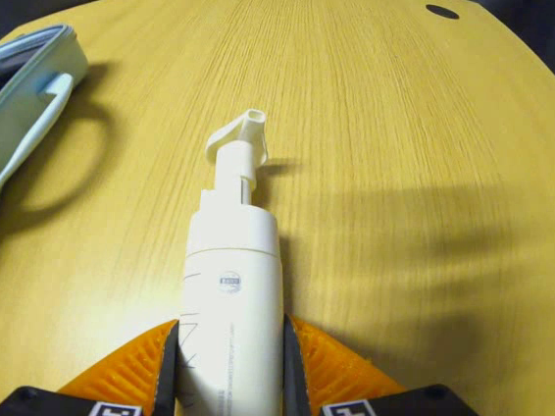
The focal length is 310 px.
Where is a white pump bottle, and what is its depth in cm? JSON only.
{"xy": [230, 296], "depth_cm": 12.0}
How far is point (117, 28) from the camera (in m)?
0.40
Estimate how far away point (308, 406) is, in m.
0.07
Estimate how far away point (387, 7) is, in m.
0.34
